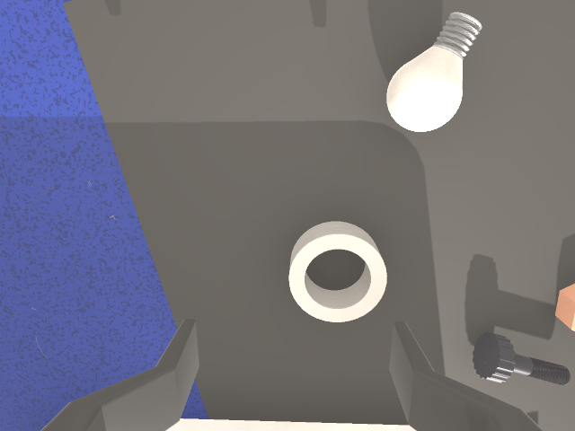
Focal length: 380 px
**What's the depth of the bulb @ (433, 78) in this frame? Reply in plain English.**
The photo places the bulb @ (433, 78) at a depth of 147 millimeters.

**Judging from the image, how far is the spot at pixel (544, 217) from the bulb @ (433, 78)? Reply in plain English.**
Measured in 3D, the distance from the spot at pixel (544, 217) to the bulb @ (433, 78) is 100 millimeters.

**Give me the direct distance from the spot at pixel (453, 37) to the bolt @ (503, 360). Reply in plain English.**
The straight-line distance between the spot at pixel (453, 37) and the bolt @ (503, 360) is 153 millimeters.

